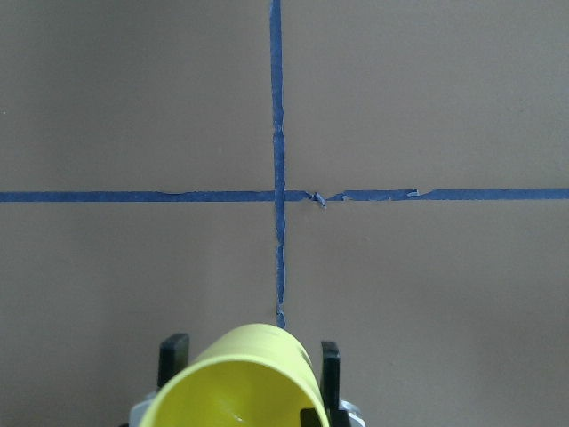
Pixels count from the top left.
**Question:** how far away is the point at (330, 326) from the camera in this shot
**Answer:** That's 39.8 cm.

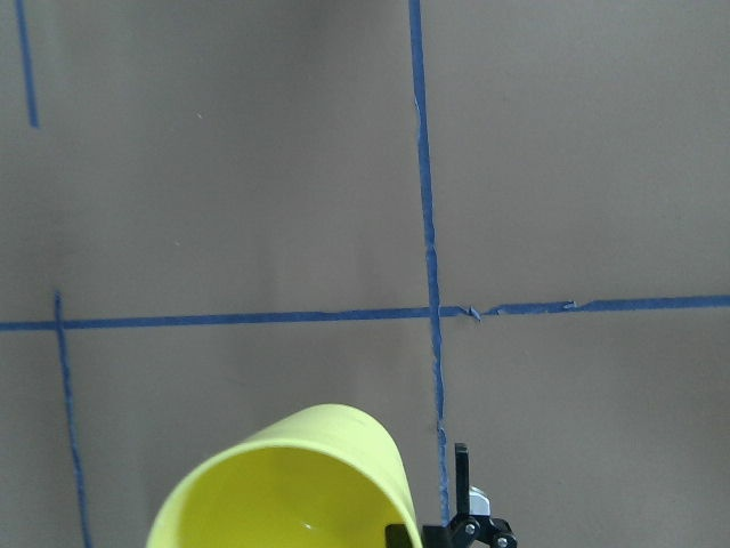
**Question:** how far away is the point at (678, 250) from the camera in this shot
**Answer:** That's 45.6 cm.

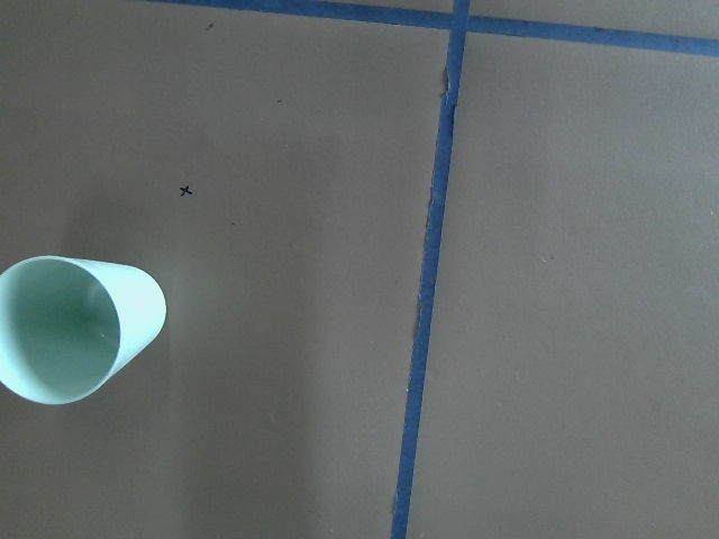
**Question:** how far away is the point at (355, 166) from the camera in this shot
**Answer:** That's 33.7 cm.

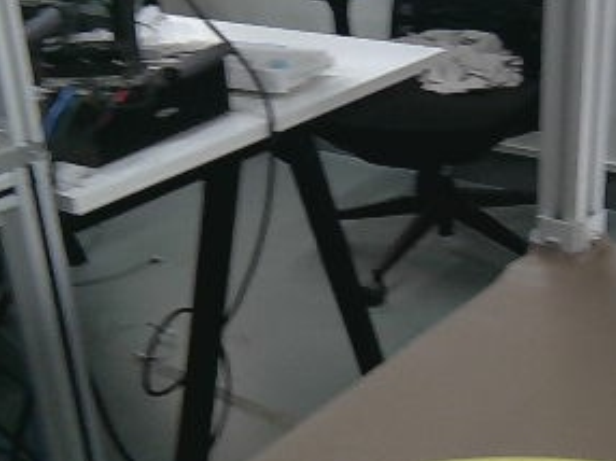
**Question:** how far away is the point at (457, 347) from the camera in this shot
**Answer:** That's 60.5 cm.

